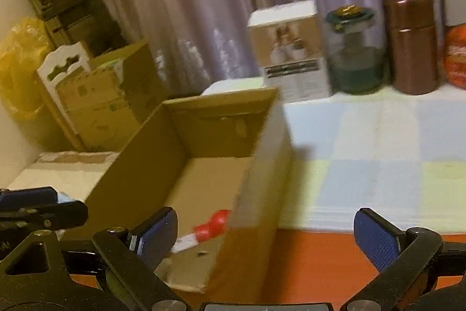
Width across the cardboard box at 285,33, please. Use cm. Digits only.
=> 13.4
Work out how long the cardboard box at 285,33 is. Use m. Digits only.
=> 0.201
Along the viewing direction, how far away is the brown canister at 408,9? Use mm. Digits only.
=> 534
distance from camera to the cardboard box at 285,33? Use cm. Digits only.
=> 61.5
